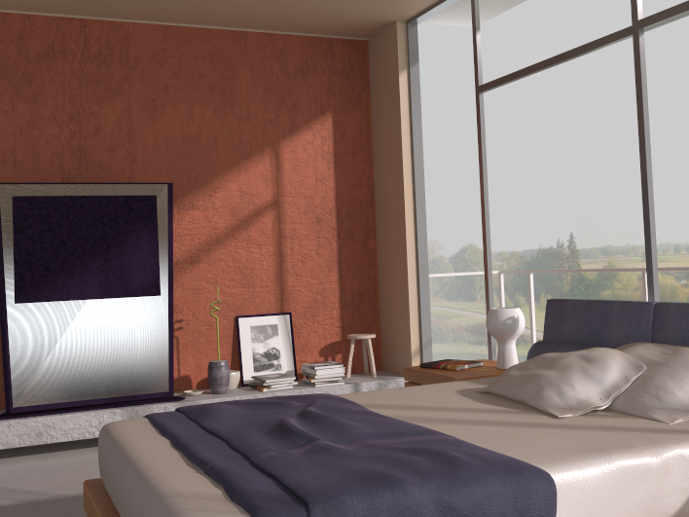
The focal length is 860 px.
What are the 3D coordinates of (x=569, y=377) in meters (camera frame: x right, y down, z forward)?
(0.92, 0.48, 3.50)

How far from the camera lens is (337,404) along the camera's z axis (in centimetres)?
374

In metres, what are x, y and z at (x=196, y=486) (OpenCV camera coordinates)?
(-0.43, 0.66, 2.58)

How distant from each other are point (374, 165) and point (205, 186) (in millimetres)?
1481

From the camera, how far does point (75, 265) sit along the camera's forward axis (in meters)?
6.13

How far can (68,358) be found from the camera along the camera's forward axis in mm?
6069

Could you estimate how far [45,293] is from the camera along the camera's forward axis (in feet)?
19.8

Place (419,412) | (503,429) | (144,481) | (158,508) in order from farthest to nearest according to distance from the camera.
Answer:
(419,412) > (503,429) > (144,481) > (158,508)

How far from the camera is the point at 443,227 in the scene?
78.6 feet

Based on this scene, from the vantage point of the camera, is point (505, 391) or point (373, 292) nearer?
point (505, 391)

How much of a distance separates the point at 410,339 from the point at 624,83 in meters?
17.8

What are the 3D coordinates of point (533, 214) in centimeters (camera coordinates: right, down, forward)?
(515, -119, 2322)

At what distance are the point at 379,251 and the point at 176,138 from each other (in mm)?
1935

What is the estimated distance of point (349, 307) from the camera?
7.36 meters

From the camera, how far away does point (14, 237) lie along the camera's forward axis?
19.7ft

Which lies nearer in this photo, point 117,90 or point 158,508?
point 158,508

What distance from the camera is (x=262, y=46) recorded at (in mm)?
7118

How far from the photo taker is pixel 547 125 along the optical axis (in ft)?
75.8

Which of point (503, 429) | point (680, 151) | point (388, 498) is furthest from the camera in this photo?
point (680, 151)

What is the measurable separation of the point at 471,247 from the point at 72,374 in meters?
18.5

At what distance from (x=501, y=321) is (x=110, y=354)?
2.88m

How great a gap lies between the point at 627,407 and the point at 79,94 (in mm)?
4847

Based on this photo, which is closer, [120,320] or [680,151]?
[120,320]
